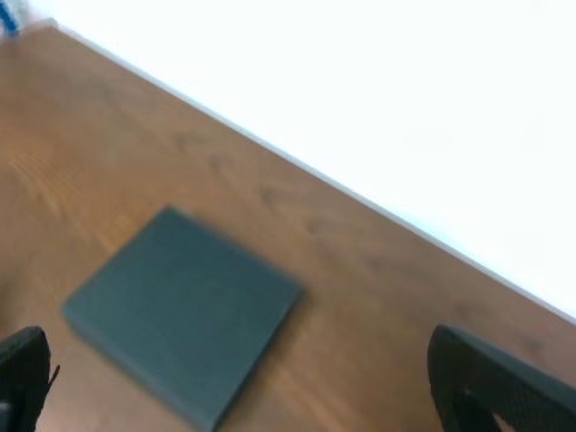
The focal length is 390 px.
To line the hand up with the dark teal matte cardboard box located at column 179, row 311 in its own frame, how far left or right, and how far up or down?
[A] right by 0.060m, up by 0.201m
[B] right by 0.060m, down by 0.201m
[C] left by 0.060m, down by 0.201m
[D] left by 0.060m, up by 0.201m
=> [C]
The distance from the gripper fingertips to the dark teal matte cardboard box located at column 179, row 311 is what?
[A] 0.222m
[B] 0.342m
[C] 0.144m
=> [B]
